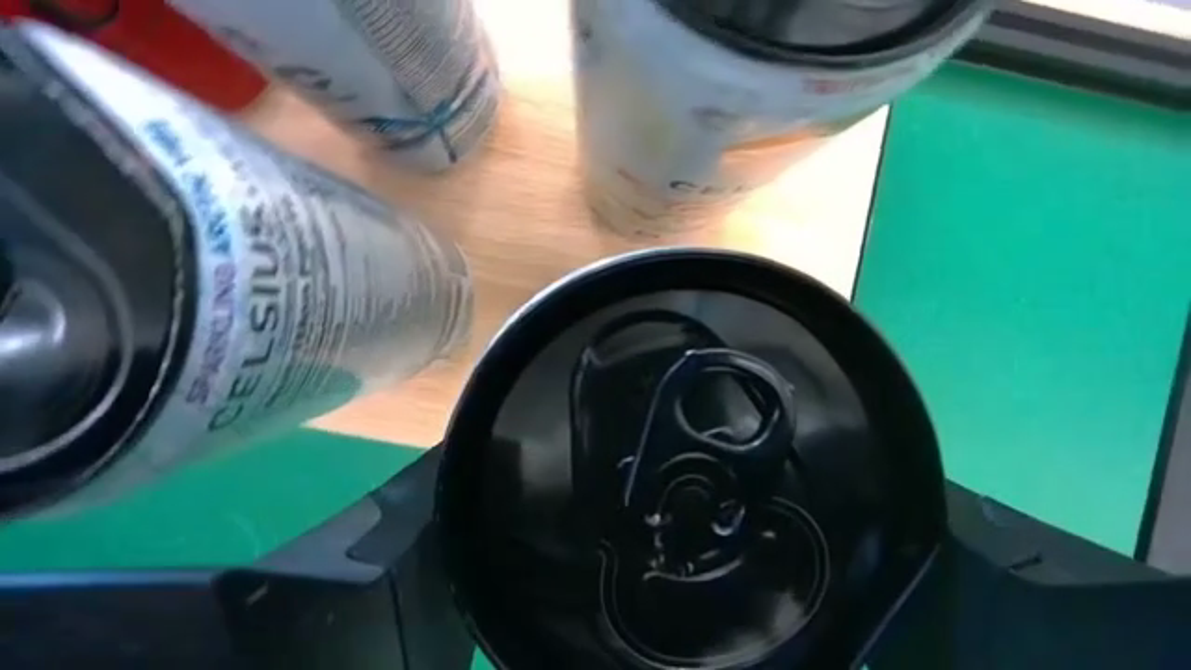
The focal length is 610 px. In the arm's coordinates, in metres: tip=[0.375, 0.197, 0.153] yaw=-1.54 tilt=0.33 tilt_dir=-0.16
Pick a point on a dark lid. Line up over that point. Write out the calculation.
Dark lid: at (693, 471)
Spot straight below the gripper: (656, 447)
Error right in the picture ≈ -0.001 m
Error up in the picture ≈ 0.004 m
Picture right, in the arm's axes = (cos(yaw), sin(yaw)) = (cos(-1.54), sin(-1.54)) = (0.031, -1.000)
Picture up, in the arm's axes = (-sin(yaw), cos(yaw)) = (1.000, 0.031)
Move = error right · picture right + error up · picture up = -0.001 · (0.031, -1.000) + 0.004 · (1.000, 0.031) = (0.004, 0.001) m
Target = tip + move = (0.375, 0.197) + (0.004, 0.001) = (0.379, 0.198) m
Length of the move = √(0.004² + 0.001²) = 0.004 m
Already lined up (within 0.02 m)? 0.004 < 0.02, so yes
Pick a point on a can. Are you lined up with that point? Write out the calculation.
Can: at (229, 294)
Spot straight below the gripper: (656, 447)
Error right in the picture ≈ -0.055 m
Error up in the picture ≈ 0.026 m
Picture right, in the arm's axes = (cos(yaw), sin(yaw)) = (cos(-1.54), sin(-1.54)) = (0.031, -1.000)
Picture up, in the arm's axes = (-sin(yaw), cos(yaw)) = (1.000, 0.031)
Move = error right · picture right + error up · picture up = -0.055 · (0.031, -1.000) + 0.026 · (1.000, 0.031) = (0.024, 0.056) m
Target = tip + move = (0.375, 0.197) + (0.024, 0.056) = (0.399, 0.253) m
Length of the move = √(0.024² + 0.056²) = 0.061 m
Lined up (within 0.02 m)? 0.061 ≥ 0.02, so no
